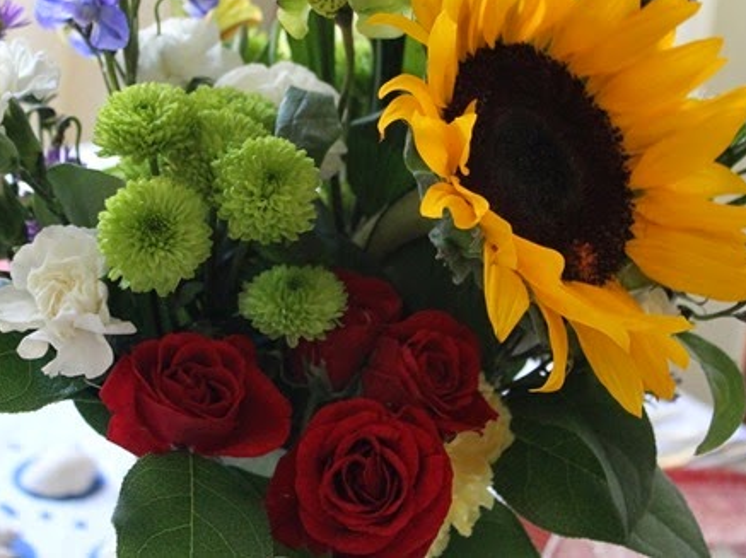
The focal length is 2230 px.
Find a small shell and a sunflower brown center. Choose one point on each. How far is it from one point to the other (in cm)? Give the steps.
Small shell: at (60, 475), depth ≈ 84.7 cm
Sunflower brown center: at (547, 157), depth ≈ 67.3 cm
Difference across the image ≈ 20.5 cm
Depth difference = 84.7 − 67.3 = 17.4 cm
Straight-line distance = √(difference across the image² + depth difference²) = √(20.5² + 17.4²) = 26.9 cm
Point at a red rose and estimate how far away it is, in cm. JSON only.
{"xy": [195, 398], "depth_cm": 62.1}
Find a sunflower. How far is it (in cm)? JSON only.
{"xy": [577, 147], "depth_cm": 68.3}
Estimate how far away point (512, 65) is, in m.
0.666
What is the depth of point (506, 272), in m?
0.610
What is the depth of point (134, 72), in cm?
71.7
